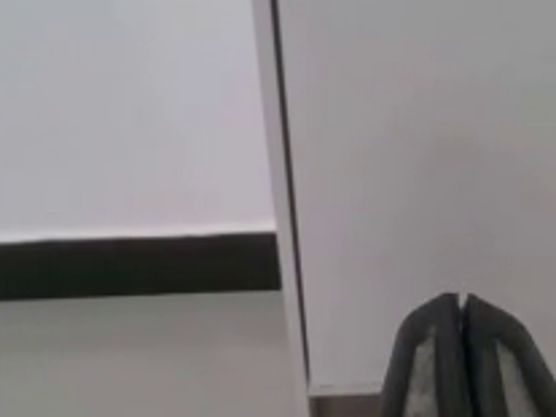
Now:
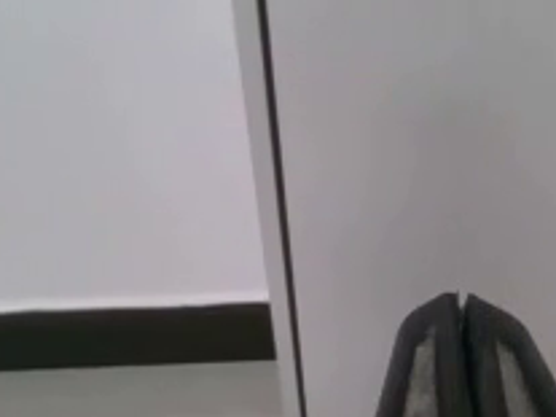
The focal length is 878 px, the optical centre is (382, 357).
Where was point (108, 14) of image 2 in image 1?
out of view
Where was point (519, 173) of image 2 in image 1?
[486, 58]
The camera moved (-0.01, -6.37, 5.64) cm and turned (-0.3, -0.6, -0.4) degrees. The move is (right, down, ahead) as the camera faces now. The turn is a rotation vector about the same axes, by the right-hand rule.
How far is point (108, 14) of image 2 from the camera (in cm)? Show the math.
In image 1: out of view, so can't triangulate
Depth: about 48.7 cm
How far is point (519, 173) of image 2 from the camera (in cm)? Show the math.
In image 1: (486, 58)
Lens distortion: small
Corrected for the turn = (486, 58) rotated by (0.3, 0.6, 0.4) degrees = (498, 53)
Disparity in y = 53 - 173 = -120 px
Pixels from centre = 53 - 357 = -304 px
Depth = (focal length * move down - pixels from centre * move ahead) / disparity = (878 * (-6.37) - (-304) * 5.64) / (-120) = (-5592.86 - (-1714.56)) / (-120) = -3878.3 / (-120) = 32.3 cm
